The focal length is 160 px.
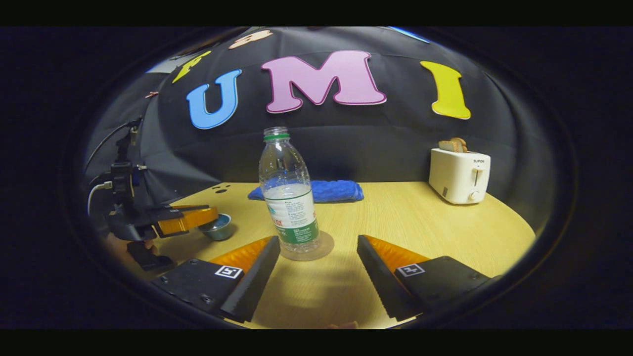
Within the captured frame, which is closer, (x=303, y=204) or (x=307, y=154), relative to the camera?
(x=303, y=204)

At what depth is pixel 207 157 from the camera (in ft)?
2.138

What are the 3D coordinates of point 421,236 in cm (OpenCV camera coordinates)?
(21.2, 9.5, 25.7)

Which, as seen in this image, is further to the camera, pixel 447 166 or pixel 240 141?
pixel 240 141

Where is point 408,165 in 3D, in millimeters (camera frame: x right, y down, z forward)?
(361, -121, 534)

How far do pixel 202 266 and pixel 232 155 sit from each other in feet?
2.234

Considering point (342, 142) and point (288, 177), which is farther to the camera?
point (342, 142)

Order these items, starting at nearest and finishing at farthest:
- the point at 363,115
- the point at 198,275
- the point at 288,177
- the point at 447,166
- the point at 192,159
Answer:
the point at 198,275 < the point at 288,177 < the point at 447,166 < the point at 363,115 < the point at 192,159

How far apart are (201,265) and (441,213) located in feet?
1.522

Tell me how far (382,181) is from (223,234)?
563mm

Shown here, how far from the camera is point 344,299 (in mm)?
157

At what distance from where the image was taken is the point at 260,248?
0.122 m

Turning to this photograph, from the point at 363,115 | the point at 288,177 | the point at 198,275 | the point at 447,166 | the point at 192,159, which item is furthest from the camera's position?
the point at 192,159

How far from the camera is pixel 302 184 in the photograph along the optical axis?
0.652 feet

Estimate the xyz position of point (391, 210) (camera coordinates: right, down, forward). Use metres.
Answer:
(0.199, 0.049, 0.376)

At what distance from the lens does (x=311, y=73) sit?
418 mm

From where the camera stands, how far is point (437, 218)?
0.299 m

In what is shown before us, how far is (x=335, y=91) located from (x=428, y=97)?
0.349 meters

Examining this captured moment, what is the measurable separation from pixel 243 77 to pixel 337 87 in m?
0.385

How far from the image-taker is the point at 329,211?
0.407m

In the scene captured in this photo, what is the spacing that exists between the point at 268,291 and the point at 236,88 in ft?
2.453

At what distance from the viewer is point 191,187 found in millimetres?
657

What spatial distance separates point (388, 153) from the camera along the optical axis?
1.732 ft
